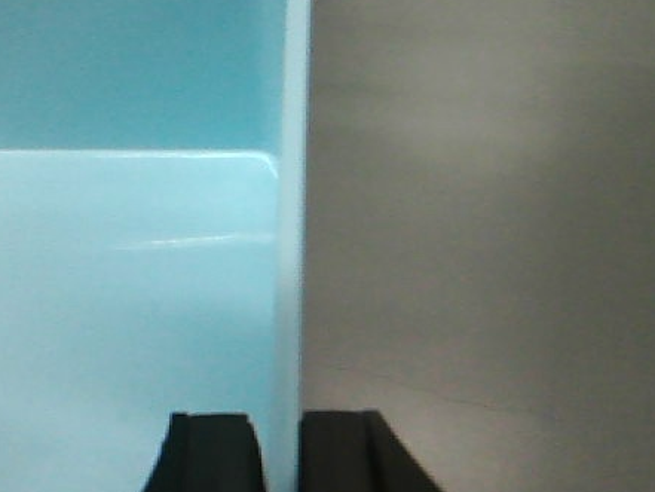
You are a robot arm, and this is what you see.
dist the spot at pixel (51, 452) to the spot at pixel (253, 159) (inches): 4.4
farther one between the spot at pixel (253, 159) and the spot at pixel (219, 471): spot at pixel (253, 159)
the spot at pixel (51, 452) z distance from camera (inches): 8.6
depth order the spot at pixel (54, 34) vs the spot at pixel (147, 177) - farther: spot at pixel (147, 177)
